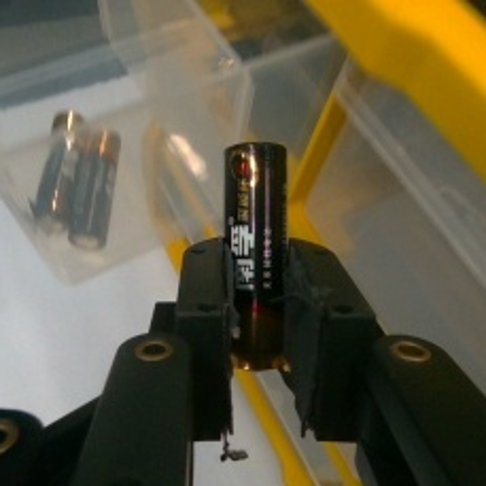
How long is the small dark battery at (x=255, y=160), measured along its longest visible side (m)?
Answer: My estimate is 0.044 meters.
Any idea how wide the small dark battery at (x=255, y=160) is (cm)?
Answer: Somewhere near 1.1 centimeters.
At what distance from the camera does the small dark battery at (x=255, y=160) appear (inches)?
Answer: 3.5 inches.
